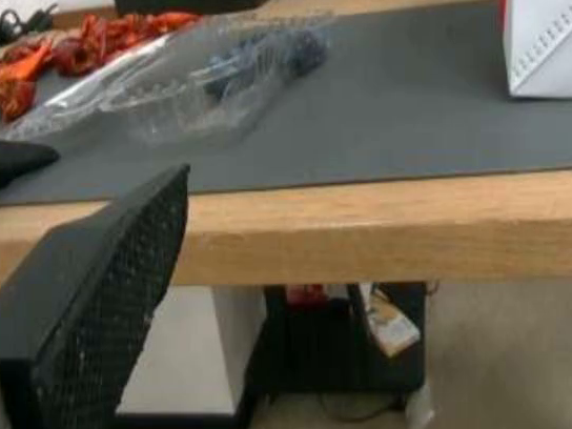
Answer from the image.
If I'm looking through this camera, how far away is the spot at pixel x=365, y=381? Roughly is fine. 1208 mm
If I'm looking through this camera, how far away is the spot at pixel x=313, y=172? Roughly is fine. 257 mm
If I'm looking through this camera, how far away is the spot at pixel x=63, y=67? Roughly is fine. 561 mm
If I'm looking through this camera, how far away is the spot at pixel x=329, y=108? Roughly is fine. 333 mm
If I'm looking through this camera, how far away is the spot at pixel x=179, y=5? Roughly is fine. 800 mm
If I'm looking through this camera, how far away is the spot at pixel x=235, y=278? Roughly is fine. 239 mm
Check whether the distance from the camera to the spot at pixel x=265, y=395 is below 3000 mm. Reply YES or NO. YES
